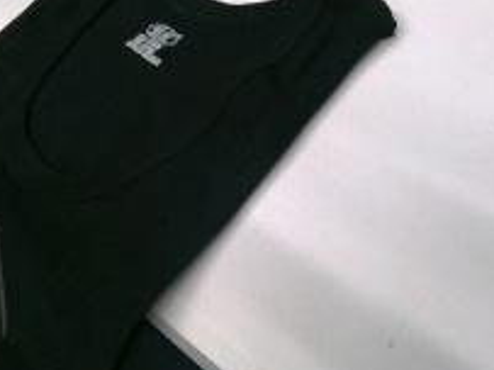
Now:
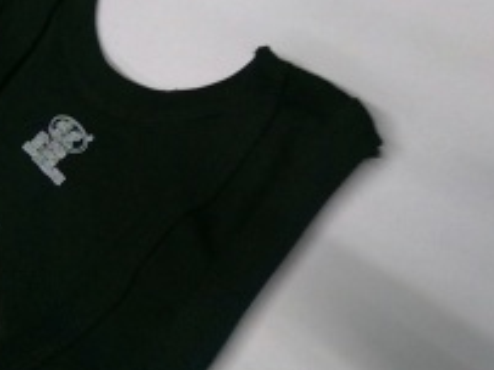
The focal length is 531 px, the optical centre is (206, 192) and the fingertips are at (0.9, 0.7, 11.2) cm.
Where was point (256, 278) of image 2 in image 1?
[307, 111]
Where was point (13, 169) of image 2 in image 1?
[118, 58]
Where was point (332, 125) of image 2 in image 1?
[360, 17]
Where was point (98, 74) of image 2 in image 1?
out of view
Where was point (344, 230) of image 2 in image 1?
[368, 81]
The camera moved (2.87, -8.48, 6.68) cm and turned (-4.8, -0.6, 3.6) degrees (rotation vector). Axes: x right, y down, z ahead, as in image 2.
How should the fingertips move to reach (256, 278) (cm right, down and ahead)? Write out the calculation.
Match in image 1: (307, 111)
Lens distortion: small
With the camera's turn undone = (307, 111) rotated by (4.8, 0.6, -3.6) degrees = (308, 58)
Disparity in y = 58 - 278 = -220 px
Pixels from centre = 58 - 192 = -134 px
Depth = (focal length * move down - pixels from centre * move ahead) / disparity = (531 * (-8.48) - (-134) * 6.68) / (-220) = (-4502.88 - (-895.12)) / (-220) = -3607.76 / (-220) = 16.4 cm
Right of the camera = (x - centre x) * depth / focal length = (256 - 206) * 16.4 / 531 = 1.5 cm
Down from the camera = (y - centre y) * depth / focal length = (278 - 192) * 16.4 / 531 = 2.7 cm
From the fingertips = (right, down, depth) - fingertips = (1.5, 2.7, 16.4) - (0.9, 0.7, 11.2) = (0.6, 2.0, 5.2) cm
Between the fingers? no
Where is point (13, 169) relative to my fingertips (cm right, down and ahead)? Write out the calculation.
Match in image 1: (118, 58)
Lens distortion: small
With the camera's turn undone = (118, 58) rotated by (4.8, 0.6, -3.6) degrees = (112, 16)
Disparity in y = 16 - 169 = -153 px
Pixels from centre = 16 - 192 = -176 px
Depth = (focal length * move down - pixels from centre * move ahead) / disparity = (531 * (-8.48) - (-176) * 6.68) / (-153) = (-4502.88 - (-1175.68)) / (-153) = -3327.2 / (-153) = 21.7 cm
Right of the camera = (x - centre x) * depth / focal length = (13 - 206) * 21.7 / 531 = -7.9 cm
Down from the camera = (y - centre y) * depth / focal length = (169 - 192) * 21.7 / 531 = -0.9 cm
From the fingertips = (right, down, depth) - fingertips = (-7.9, -0.9, 21.7) - (0.9, 0.7, 11.2) = (-8.8, -1.6, 10.5) cm
Between the fingers? no
